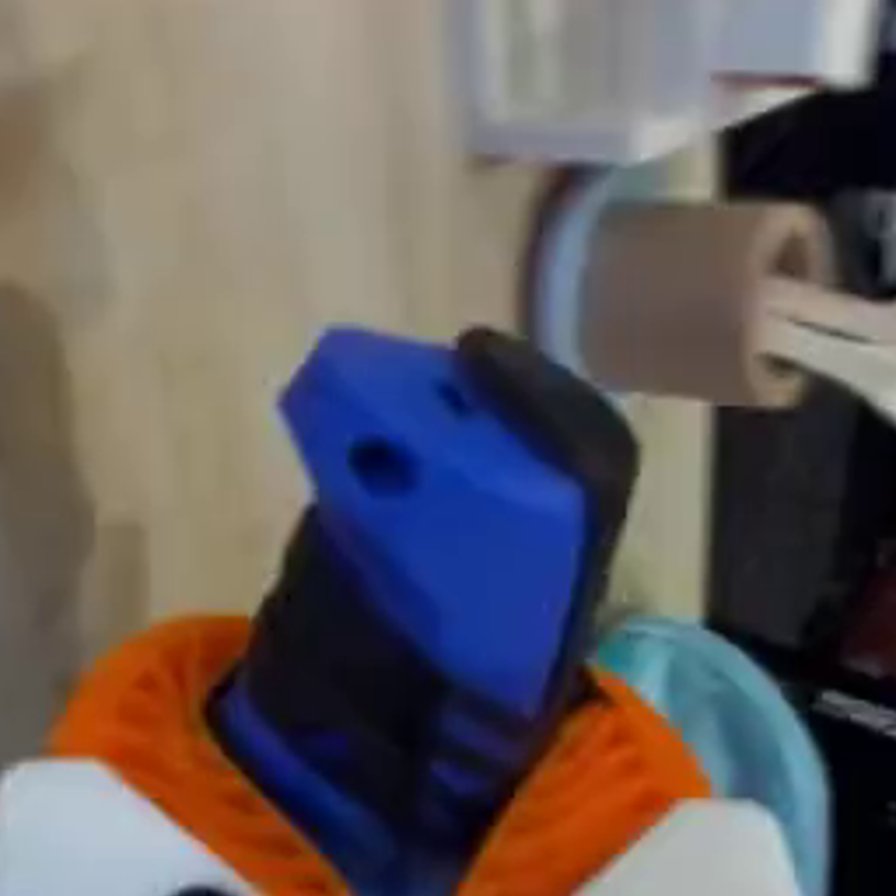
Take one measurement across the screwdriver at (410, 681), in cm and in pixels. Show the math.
True size ≈ 4.1 cm
Edge pixels: (255, 642), (560, 720)
Apparent size = √((560 - 255)² + (720 - 642)²) = 315 px
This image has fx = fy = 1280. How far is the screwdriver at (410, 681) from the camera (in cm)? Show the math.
Depth = focal length · true size / apparent size = 1280 · 4.1 / 315 = 16.7 cm
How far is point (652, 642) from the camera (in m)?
0.45
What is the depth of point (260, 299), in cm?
29.4
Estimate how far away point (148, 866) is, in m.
0.14
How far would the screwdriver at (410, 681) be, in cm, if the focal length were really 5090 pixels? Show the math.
Depth = focal length · true size / apparent size = 5090 · 4.1 / 315 = 66.3 cm
